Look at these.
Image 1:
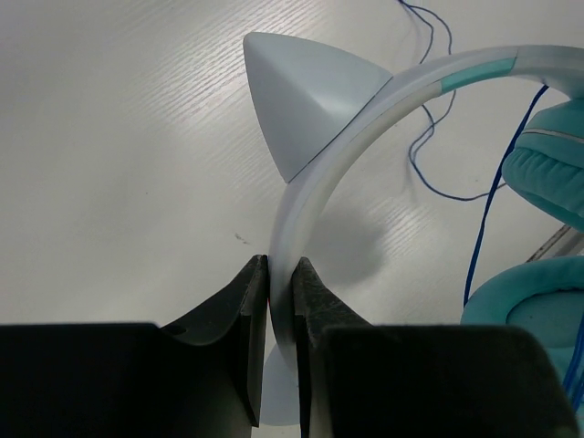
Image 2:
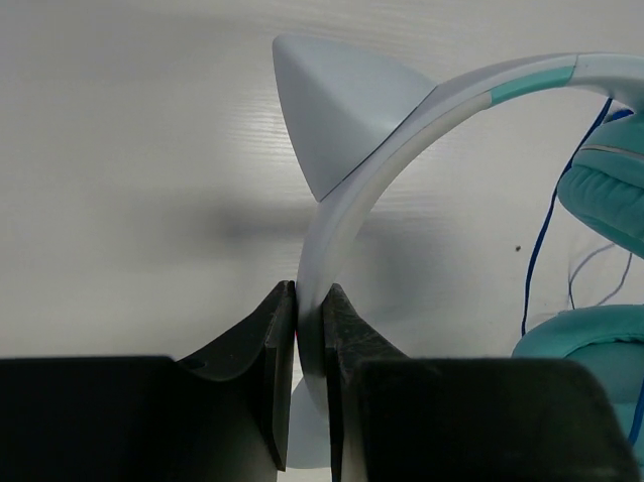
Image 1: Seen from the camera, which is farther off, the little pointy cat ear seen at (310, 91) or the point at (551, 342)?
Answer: The point at (551, 342)
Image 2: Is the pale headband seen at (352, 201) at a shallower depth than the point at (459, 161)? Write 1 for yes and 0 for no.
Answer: 1
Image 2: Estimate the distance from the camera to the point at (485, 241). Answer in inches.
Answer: 11.3 in
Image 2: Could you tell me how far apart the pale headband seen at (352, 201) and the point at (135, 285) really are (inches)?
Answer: 6.6 in
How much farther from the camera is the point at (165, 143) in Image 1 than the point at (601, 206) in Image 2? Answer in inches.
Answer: 5.3 in
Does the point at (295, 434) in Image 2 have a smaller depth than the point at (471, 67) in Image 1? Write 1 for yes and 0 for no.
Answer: 0
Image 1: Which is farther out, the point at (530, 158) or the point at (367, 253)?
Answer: The point at (367, 253)
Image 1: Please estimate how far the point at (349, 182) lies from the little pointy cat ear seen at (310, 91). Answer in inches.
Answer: 7.4 in
